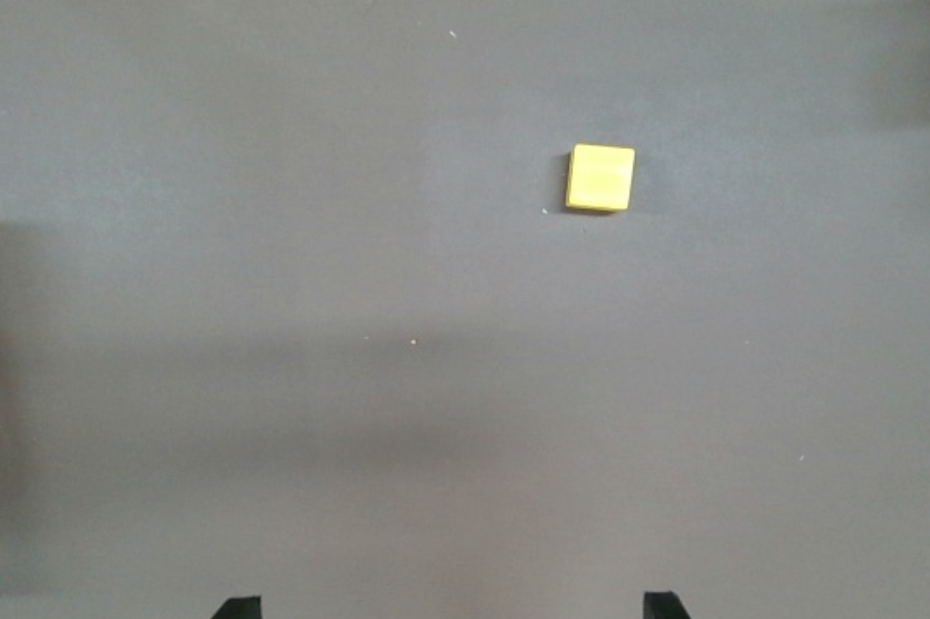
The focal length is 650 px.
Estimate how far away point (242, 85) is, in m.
0.578
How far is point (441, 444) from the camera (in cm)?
64.0
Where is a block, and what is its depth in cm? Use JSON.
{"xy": [601, 169], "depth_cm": 53.7}
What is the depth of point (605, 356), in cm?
61.5
